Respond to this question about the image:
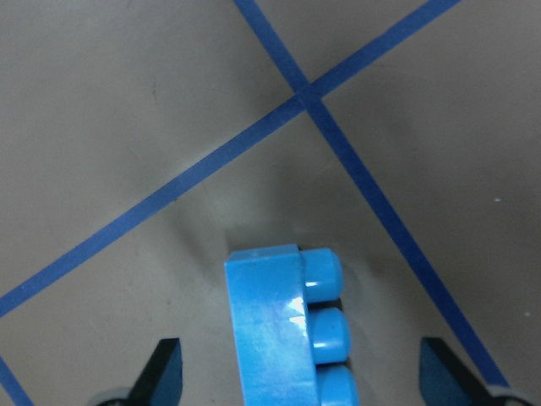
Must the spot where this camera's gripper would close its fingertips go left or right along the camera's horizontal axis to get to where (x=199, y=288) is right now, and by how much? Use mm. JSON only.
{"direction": "left", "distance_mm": 55}

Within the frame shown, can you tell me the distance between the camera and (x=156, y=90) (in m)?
0.22

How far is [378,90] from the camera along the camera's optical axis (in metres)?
0.21

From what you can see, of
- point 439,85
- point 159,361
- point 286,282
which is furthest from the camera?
point 439,85

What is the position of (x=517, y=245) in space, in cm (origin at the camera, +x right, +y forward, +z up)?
(13.5, 21.5, -2.3)

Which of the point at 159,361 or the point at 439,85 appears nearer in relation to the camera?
the point at 159,361

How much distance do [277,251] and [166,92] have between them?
0.11 metres

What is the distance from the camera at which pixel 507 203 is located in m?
0.21

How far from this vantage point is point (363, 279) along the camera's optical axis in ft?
0.72

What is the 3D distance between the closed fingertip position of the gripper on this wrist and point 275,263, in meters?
0.04

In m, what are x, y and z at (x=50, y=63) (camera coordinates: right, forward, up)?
(-0.125, 0.220, 0.080)

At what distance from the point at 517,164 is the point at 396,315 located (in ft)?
0.35

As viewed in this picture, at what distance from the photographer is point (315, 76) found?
21.4cm

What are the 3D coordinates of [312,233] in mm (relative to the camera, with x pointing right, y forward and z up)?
(22, 219, -16)

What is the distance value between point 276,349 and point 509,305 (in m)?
0.13

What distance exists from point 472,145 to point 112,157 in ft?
0.66

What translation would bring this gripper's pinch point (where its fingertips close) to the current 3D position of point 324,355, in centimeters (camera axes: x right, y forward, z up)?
(1.3, 3.7, -1.8)

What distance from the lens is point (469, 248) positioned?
0.22 meters

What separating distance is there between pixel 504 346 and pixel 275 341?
0.429 ft

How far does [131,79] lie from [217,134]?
0.06m

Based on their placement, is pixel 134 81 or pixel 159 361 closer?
pixel 159 361

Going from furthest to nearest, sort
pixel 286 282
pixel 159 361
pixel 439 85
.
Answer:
pixel 439 85 > pixel 286 282 > pixel 159 361

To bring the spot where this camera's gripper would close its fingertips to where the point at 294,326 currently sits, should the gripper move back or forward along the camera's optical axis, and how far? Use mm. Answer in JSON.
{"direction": "forward", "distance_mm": 32}

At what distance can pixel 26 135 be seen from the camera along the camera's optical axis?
0.22 metres

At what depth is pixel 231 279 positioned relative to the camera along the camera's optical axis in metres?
0.19

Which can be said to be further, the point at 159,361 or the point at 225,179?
the point at 225,179

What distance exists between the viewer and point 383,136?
0.703 ft
